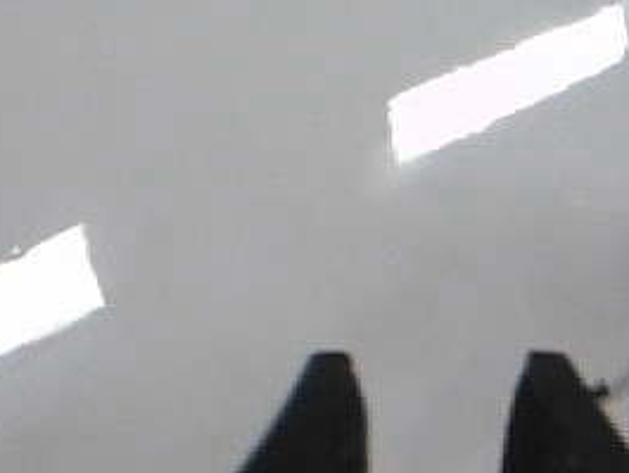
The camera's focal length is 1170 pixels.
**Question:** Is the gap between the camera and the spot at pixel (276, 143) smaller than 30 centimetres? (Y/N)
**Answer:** N

